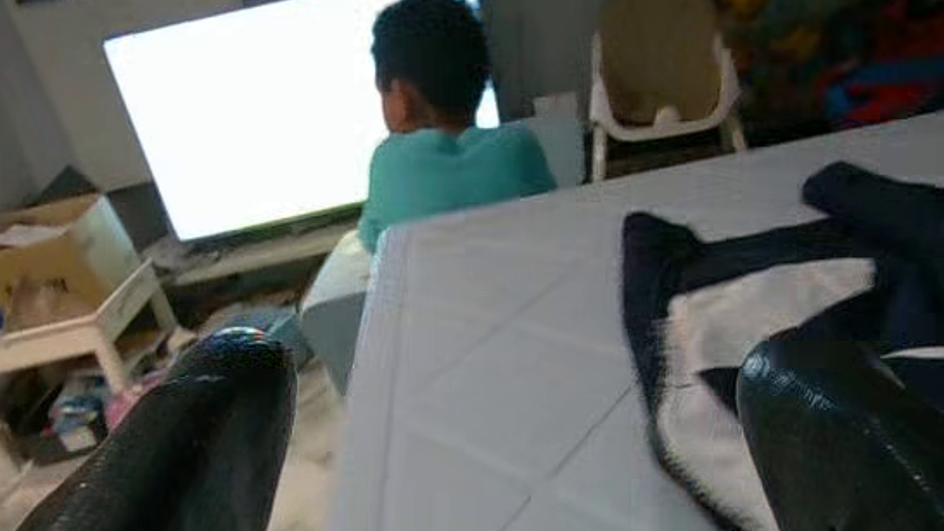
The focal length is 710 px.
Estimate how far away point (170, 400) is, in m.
0.07
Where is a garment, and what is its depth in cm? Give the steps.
Position in the image: (427, 172)
Edges: (368, 198), (537, 140)
Size in the image = √((537 − 368)² + (198 − 140)²) = 179 px
Real size ≈ 26.8 cm
Distance from the camera = focal length × real size / size in the image = 710 × 26.8 / 179 = 106.3 cm
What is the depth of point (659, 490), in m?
0.27
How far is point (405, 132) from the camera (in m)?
1.06
